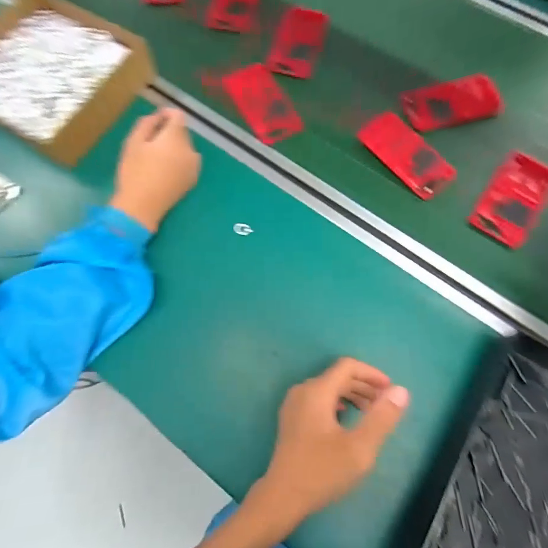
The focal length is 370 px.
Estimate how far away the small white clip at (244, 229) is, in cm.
44.7
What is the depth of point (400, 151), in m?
0.464
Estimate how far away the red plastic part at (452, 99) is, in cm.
49.4
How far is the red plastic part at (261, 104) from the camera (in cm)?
50.3
